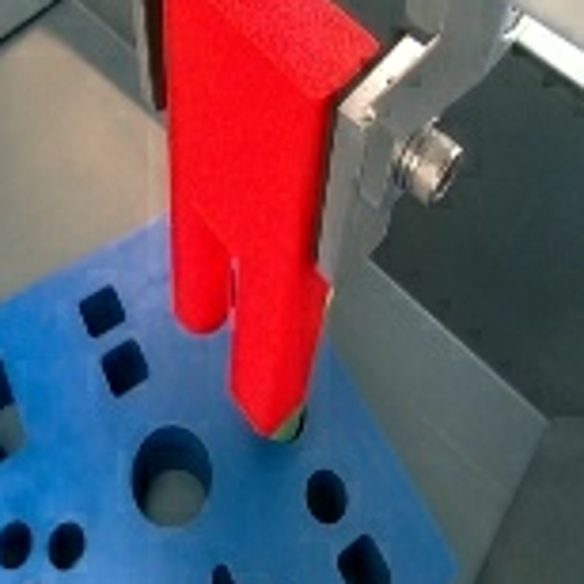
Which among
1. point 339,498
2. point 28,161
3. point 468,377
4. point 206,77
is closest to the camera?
point 206,77

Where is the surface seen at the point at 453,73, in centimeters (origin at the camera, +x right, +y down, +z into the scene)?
(2.6, -2.7, 10.0)

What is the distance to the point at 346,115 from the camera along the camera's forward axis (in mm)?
103

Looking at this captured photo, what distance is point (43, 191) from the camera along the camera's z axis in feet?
1.431

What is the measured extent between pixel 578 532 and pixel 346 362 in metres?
0.151

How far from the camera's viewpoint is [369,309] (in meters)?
0.432

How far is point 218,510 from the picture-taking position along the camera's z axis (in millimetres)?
307

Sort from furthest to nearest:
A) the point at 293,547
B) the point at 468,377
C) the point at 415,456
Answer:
the point at 468,377, the point at 415,456, the point at 293,547

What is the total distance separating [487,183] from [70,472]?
0.273m

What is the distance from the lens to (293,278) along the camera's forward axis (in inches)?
5.29

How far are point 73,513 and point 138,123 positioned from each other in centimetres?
26.5

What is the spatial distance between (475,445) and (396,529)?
10.6 cm

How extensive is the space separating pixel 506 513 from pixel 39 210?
35.7cm

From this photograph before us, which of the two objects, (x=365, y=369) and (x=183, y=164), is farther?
(x=365, y=369)

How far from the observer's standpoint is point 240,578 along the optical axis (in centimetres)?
29.4

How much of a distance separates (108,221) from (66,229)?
0.102ft

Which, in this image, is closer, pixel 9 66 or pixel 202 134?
pixel 202 134

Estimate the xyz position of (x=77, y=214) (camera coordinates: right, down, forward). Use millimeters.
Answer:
(-162, -44, 432)

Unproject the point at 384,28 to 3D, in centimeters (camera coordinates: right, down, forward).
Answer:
(5.8, -12.5, 37.7)

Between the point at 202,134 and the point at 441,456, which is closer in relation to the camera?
the point at 202,134

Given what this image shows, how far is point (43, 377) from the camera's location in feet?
1.058

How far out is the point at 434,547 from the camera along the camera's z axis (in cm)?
31.6

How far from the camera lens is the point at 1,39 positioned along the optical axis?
0.496 meters
